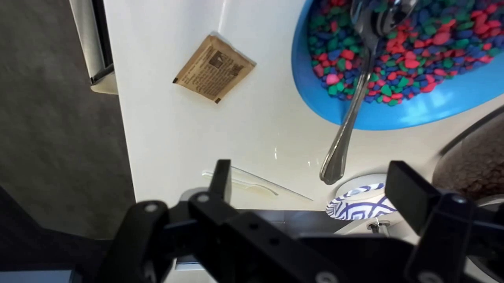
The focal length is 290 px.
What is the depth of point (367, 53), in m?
0.20
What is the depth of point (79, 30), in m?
0.27
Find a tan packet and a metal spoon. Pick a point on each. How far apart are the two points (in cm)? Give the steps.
Tan packet: pixel (214, 68), depth ≈ 24.7 cm
Metal spoon: pixel (356, 100), depth ≈ 21.0 cm
Gap in the image plane ≈ 11.3 cm
Depth gap = 24.7 − 21.0 = 3.7 cm
Distance = √(gap in the image plane² + depth gap²) = √(11.3² + 3.7²) = 11.9 cm
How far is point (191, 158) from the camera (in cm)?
37.9
